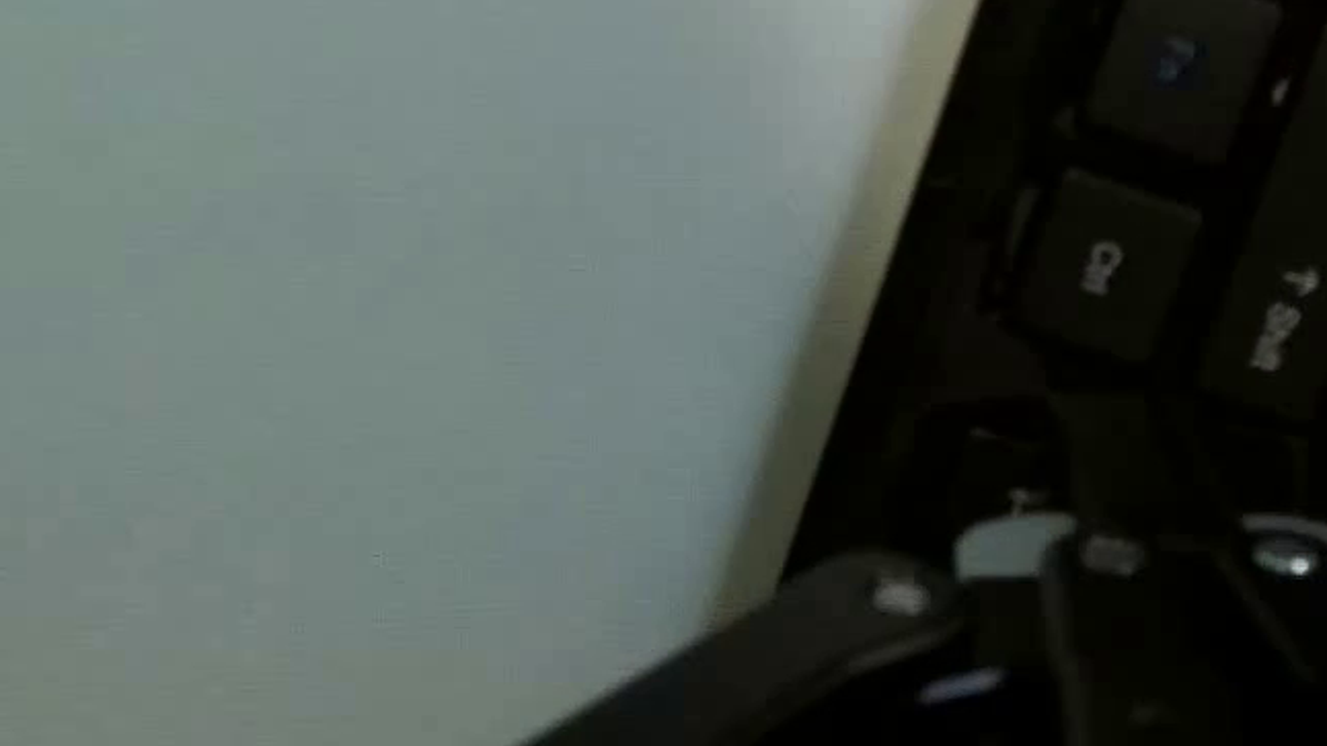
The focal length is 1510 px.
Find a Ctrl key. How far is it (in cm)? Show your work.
Position in the image: (1104, 268)
Endpoints: (1076, 345), (1129, 188)
Size in the image = √((1129 − 1076)² + (345 − 188)²) = 166 px
Actual size ≈ 1.9 cm
Depth = focal length × actual size / size in the image = 1510 × 1.9 / 166 = 17.3 cm
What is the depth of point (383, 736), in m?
0.206
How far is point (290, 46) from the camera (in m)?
0.196
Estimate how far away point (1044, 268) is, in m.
0.170
